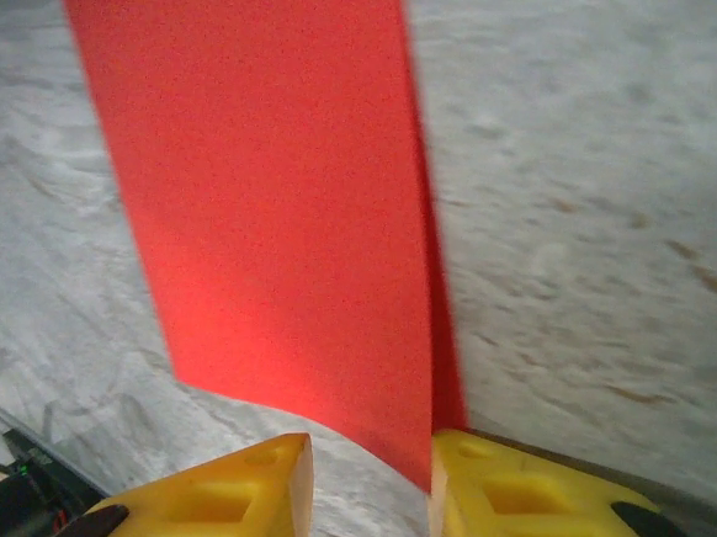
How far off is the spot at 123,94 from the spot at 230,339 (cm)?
7.0 cm.
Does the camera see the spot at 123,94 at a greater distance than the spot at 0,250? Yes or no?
No.
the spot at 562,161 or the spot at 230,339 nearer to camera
The spot at 562,161.
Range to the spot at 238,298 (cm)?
12.4 cm.
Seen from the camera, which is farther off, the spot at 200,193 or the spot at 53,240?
The spot at 53,240.
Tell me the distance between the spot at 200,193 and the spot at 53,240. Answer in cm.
11.8 cm.
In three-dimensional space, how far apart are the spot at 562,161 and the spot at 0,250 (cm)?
29.0 cm.
